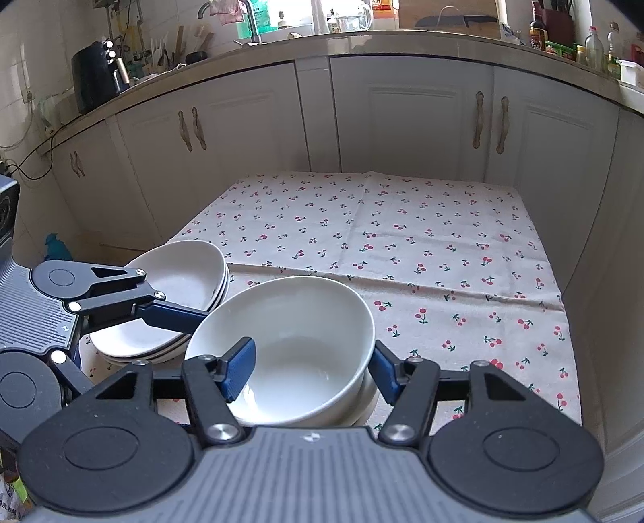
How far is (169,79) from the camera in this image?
65.6 cm

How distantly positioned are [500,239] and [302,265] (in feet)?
0.866

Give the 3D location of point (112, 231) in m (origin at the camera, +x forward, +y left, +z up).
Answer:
(1.318, 1.047, 0.237)

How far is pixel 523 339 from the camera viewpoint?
8.91 inches

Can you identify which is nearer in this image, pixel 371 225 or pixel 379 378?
pixel 379 378

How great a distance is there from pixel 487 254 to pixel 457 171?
428 millimetres

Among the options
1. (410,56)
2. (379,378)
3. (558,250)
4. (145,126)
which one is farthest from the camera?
(145,126)

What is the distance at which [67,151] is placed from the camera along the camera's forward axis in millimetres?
1032

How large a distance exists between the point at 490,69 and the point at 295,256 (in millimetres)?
602

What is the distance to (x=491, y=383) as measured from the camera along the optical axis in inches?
3.02

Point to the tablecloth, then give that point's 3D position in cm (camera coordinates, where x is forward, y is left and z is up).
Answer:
[402, 241], at (37.1, -11.6, 4.5)

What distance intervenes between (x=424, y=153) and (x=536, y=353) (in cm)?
58.0

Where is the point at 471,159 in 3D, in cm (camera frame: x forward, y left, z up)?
(61.6, -39.0, 28.4)

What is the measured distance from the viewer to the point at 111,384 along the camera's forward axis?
0.068m

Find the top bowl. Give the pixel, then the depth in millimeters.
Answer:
[298,334], 184 millimeters

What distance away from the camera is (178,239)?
46.3cm

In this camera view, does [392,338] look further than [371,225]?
No

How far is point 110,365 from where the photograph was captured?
10.80 inches

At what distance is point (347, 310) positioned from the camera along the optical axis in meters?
0.163
